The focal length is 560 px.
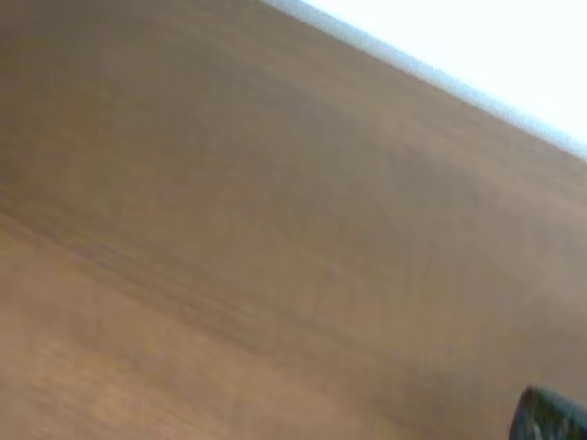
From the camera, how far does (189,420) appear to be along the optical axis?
0.334 meters

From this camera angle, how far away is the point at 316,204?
1.537 ft

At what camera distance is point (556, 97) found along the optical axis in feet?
2.103

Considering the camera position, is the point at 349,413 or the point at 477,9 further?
the point at 477,9

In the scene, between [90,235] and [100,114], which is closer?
[90,235]

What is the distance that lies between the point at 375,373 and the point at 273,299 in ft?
0.286

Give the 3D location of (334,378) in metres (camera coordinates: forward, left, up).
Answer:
(0.382, -0.027, -0.107)

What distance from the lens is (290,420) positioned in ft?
1.165

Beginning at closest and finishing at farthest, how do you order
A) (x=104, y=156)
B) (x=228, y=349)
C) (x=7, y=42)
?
1. (x=228, y=349)
2. (x=104, y=156)
3. (x=7, y=42)

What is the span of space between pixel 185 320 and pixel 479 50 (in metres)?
0.455

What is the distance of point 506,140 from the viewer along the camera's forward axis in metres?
0.611

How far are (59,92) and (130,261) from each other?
0.169 meters

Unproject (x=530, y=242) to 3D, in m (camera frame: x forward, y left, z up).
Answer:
(0.529, -0.217, -0.021)

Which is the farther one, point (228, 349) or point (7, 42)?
point (7, 42)

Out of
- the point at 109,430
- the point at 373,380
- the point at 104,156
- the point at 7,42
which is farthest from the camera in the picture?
the point at 7,42

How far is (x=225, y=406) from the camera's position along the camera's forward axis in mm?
346

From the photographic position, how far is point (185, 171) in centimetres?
44.2

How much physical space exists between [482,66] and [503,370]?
356 millimetres

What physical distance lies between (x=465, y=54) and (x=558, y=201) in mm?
191

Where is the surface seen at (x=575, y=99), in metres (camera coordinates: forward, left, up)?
(0.636, -0.310, 0.133)

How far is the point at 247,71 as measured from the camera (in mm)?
538

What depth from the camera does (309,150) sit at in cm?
50.2

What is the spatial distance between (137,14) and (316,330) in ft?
1.155
